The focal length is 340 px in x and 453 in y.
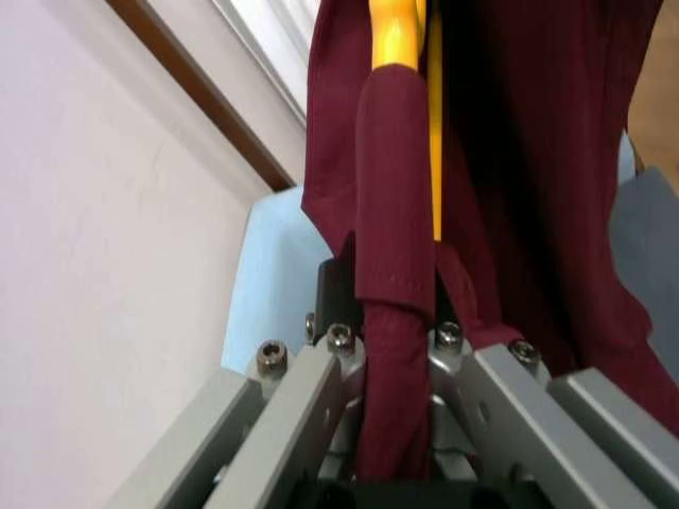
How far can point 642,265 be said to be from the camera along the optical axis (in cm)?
58.3

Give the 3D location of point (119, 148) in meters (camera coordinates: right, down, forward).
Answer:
(-0.386, -0.144, 0.599)

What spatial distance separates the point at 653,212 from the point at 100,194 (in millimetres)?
937

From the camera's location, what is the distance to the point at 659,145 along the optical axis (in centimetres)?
99.4

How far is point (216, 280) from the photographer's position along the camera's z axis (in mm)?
696

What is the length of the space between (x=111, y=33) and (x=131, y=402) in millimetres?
524

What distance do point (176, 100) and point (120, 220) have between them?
0.287 m

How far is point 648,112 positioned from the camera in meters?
1.043

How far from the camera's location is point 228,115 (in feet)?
2.225

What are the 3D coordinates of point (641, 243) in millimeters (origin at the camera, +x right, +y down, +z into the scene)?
(527, -18, 592)

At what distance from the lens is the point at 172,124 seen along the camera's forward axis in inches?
28.46

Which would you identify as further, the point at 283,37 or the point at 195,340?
the point at 283,37

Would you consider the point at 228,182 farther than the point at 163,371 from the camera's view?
Yes

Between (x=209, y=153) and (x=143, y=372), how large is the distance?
418 mm

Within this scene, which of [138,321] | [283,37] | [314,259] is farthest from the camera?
[283,37]

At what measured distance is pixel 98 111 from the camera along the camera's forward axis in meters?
0.582

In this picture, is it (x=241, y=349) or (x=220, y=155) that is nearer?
(x=241, y=349)

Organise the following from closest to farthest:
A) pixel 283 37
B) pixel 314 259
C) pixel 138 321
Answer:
pixel 138 321 → pixel 314 259 → pixel 283 37

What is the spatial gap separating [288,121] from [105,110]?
0.642 m

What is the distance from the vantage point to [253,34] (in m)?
1.029

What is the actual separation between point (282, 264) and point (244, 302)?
93mm

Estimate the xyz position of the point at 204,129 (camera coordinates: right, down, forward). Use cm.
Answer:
(-31.6, -22.5, 80.3)

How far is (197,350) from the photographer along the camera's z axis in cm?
61.1
